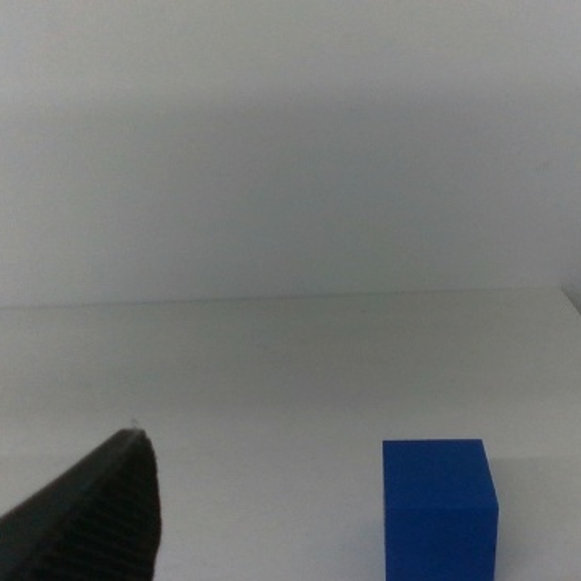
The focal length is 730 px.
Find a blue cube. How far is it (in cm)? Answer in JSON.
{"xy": [441, 493], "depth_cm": 32.4}
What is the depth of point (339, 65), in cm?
58.6
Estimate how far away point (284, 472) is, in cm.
43.1
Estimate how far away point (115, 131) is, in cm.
60.5
